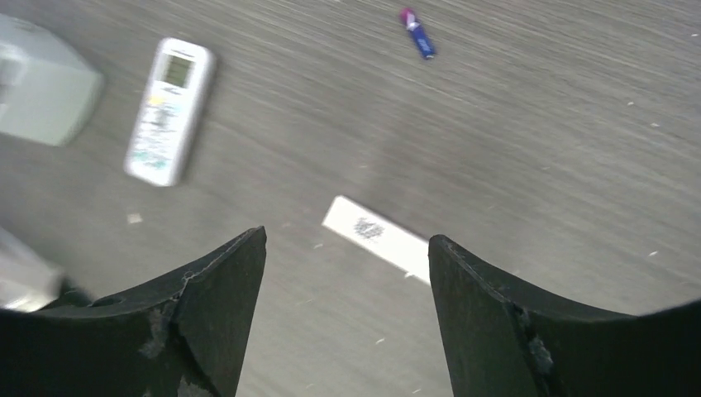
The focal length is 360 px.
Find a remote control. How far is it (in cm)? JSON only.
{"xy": [181, 74], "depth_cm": 31.6}
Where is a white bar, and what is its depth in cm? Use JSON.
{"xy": [393, 243], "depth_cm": 29.4}
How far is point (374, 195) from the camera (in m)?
0.298
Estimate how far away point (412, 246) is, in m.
0.290
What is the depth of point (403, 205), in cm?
29.2
